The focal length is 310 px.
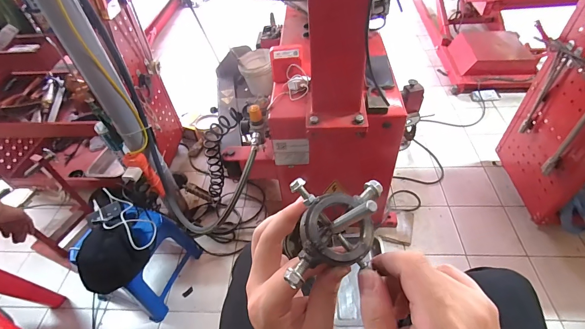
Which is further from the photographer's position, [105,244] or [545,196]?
[545,196]

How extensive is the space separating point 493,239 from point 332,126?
814mm

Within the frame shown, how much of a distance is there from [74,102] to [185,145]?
49.7cm

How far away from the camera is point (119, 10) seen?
3.447ft

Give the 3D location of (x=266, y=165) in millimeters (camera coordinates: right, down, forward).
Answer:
(-110, 3, 1298)

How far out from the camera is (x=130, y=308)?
103.9cm

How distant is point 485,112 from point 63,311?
6.774 ft

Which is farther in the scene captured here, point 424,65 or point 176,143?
point 424,65

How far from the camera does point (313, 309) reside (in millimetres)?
226

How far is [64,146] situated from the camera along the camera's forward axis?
5.273 ft

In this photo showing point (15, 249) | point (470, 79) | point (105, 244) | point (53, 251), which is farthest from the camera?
point (470, 79)

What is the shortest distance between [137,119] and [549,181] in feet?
4.310

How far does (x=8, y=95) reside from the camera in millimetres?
1300

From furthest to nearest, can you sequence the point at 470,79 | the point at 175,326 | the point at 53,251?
the point at 470,79 → the point at 53,251 → the point at 175,326

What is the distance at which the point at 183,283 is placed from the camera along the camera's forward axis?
106.2 cm

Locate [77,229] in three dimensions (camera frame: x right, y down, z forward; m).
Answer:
(-0.822, 0.248, 1.174)

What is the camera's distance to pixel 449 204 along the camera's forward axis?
1.220 m

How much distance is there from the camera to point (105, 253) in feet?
2.579

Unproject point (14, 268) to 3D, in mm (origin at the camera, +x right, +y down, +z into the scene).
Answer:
(-1167, 437, 1286)

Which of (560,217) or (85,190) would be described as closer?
(560,217)

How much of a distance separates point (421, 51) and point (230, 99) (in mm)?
1604

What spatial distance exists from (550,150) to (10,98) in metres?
2.044

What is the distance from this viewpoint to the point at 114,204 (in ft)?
3.136
